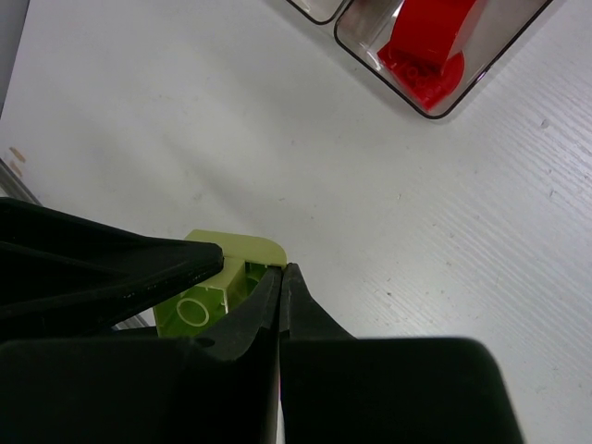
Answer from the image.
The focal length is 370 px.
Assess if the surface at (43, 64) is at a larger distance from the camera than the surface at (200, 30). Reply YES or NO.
YES
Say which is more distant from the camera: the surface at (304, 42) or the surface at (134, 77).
The surface at (134, 77)
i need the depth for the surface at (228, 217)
32.1 cm
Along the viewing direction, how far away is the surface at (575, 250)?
21.8 cm
